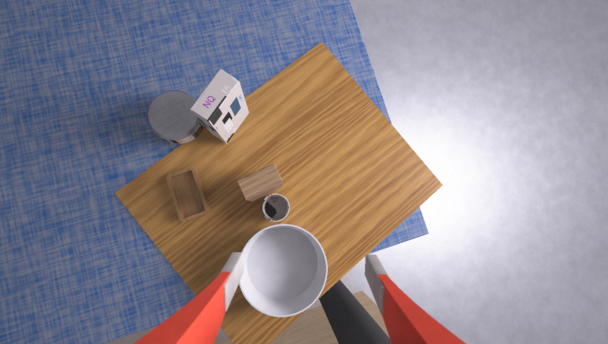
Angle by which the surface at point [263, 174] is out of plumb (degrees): 90 degrees
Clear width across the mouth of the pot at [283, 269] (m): 0.130m
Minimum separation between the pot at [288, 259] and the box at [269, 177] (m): 0.048m
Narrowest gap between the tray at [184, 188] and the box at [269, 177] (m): 0.067m
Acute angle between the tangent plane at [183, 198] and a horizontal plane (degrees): 1 degree
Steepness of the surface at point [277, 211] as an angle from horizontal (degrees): 0 degrees
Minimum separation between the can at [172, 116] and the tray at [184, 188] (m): 0.044m
